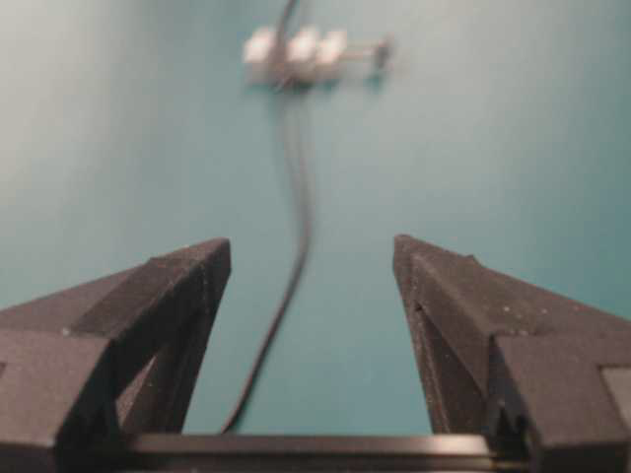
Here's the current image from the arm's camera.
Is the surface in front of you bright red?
No, the surface is a blue-green colour.

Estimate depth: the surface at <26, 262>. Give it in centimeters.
Approximately 36.3 centimetres.

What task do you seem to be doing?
Possibly handling a cable

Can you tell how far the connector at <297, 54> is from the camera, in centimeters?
Approximately 45.2 centimetres.

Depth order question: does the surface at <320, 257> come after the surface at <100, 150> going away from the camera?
Nope.

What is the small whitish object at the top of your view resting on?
A flat surface

